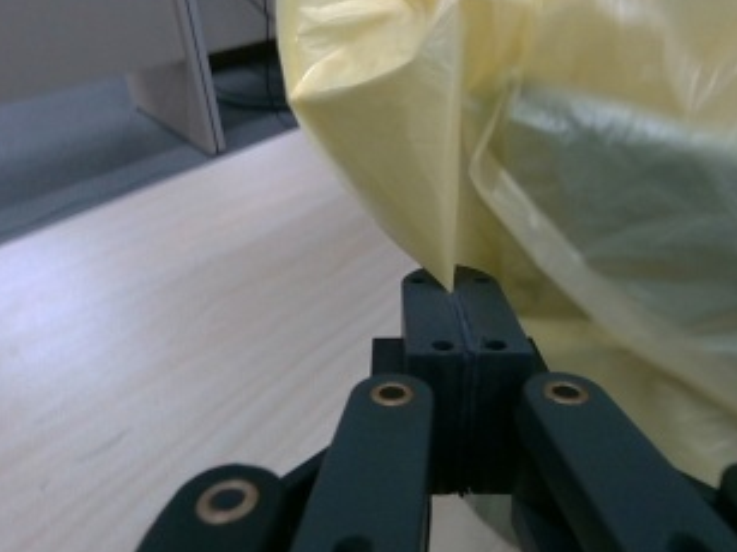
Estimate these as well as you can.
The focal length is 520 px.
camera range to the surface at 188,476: 10 in
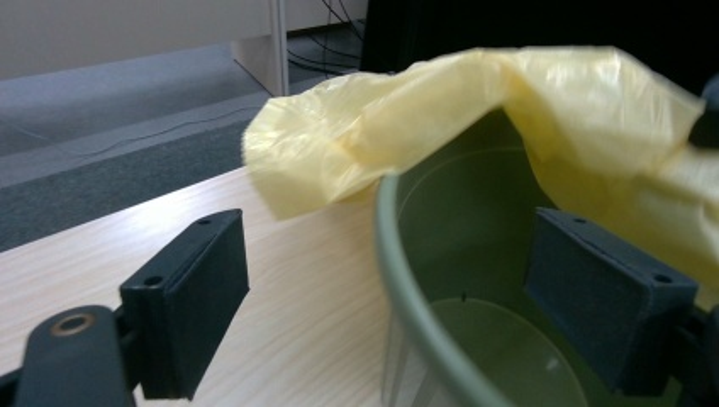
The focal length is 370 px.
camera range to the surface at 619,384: 3 in
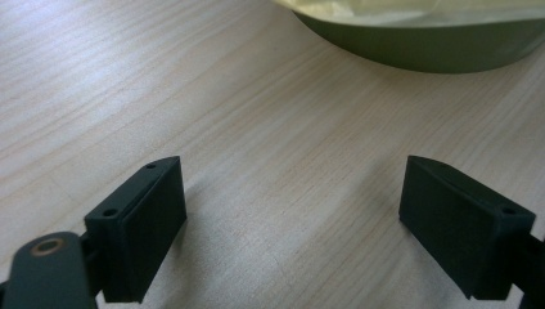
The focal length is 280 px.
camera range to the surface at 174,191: 3 in
